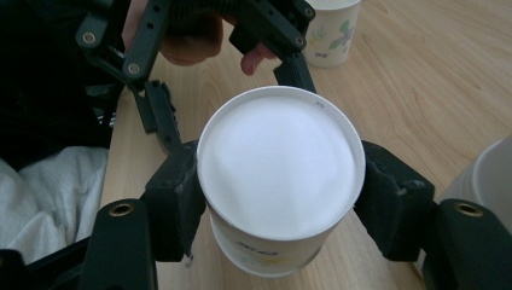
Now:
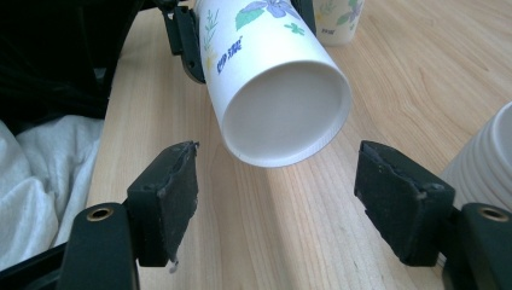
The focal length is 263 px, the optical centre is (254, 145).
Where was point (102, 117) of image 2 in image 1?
[102, 146]
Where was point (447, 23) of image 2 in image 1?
[438, 40]
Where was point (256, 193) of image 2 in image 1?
hidden
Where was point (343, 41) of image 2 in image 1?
[337, 63]
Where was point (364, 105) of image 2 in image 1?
[359, 129]
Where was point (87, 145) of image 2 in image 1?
[90, 175]
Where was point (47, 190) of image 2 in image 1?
[57, 224]
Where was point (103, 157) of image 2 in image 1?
[107, 189]
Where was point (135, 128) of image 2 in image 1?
[137, 158]
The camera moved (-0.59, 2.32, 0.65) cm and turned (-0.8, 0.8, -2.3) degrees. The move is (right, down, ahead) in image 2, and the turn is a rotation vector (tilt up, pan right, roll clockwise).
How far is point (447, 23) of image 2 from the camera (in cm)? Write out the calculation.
Match in image 1: (438, 40)
Lens distortion: small
Corrected for the turn = (438, 40) rotated by (0.8, -0.8, 2.3) degrees = (438, 44)
Shift in y = 44 - 23 = 21 px
Pixels from centre = 44 - 145 = -101 px
Depth = (focal length · move down - pixels from centre · move ahead) / shift = (263 · 2.32 - (-101) · 0.65) / 21 = (610.16 - (-65.65)) / 21 = 675.81 / 21 = 32.2 cm
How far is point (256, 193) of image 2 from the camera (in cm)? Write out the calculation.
Match in image 1: hidden, so can't triangulate
Depth ≈ 21.7 cm
